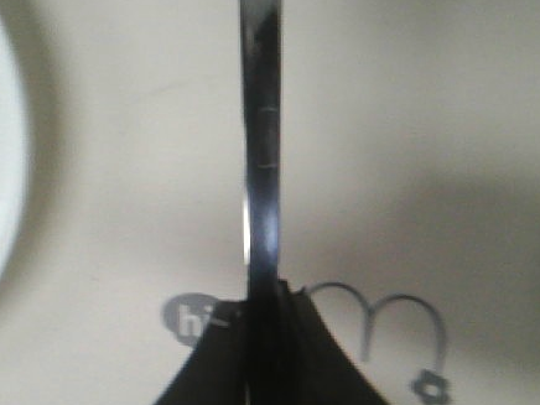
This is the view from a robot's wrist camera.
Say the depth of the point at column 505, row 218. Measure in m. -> approx. 0.187 meters
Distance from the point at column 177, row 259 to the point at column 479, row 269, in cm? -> approx. 9.4 centimeters
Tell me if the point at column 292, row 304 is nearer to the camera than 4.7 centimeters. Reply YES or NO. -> NO
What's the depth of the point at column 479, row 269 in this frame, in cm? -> approx. 18.9 centimeters
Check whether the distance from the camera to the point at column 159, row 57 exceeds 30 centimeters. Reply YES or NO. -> NO
